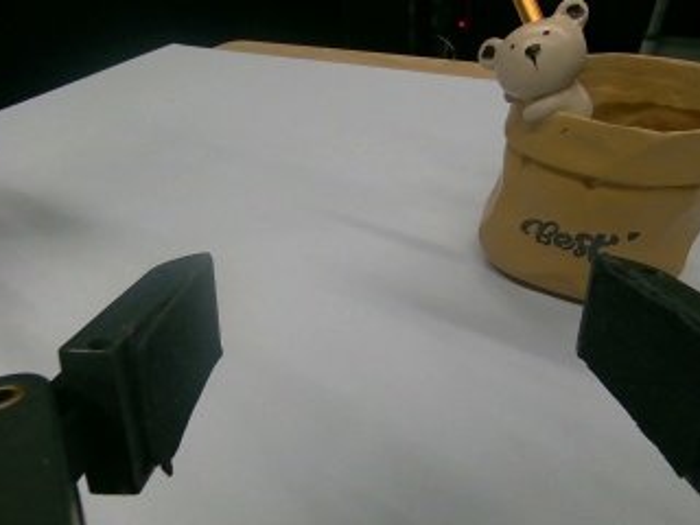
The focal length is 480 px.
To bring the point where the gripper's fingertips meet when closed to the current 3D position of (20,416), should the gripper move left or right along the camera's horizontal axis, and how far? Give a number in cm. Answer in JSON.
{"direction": "left", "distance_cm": 4.7}

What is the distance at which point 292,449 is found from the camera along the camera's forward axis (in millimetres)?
158

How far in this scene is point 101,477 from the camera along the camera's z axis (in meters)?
0.063

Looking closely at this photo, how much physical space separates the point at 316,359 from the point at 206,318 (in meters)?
0.104

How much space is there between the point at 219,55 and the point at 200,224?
33.7 centimetres

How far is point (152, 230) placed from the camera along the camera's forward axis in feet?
0.889

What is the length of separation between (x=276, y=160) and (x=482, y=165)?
13.4cm

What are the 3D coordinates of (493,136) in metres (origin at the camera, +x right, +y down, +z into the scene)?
(0.095, -0.084, 0.314)

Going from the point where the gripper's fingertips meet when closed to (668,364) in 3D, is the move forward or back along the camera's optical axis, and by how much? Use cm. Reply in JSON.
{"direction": "back", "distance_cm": 3.9}

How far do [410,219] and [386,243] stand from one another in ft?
0.076

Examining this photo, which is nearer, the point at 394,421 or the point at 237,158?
the point at 394,421

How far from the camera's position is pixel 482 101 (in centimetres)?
36.0

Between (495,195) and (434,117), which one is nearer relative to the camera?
(495,195)

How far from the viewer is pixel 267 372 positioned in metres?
0.184

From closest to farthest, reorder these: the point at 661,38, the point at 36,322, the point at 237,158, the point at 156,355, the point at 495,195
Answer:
the point at 156,355 → the point at 495,195 → the point at 36,322 → the point at 237,158 → the point at 661,38

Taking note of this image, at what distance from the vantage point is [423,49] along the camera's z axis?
1747 mm

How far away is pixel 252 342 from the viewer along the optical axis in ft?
0.646

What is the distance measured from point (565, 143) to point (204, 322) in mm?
129

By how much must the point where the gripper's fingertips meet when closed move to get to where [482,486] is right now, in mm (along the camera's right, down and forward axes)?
(29, 61, 29)

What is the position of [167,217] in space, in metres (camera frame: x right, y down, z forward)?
(-0.107, -0.026, 0.279)

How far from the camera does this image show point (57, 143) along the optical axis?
385 millimetres

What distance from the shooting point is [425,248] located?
23.2 cm

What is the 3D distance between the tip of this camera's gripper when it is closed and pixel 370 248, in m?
0.125

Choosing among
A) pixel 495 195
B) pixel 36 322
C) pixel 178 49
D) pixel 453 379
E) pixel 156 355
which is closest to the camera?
pixel 156 355

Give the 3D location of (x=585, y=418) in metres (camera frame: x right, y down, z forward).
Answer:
(0.077, 0.051, 0.153)

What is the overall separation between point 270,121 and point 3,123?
260mm

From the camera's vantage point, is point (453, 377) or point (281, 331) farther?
point (281, 331)
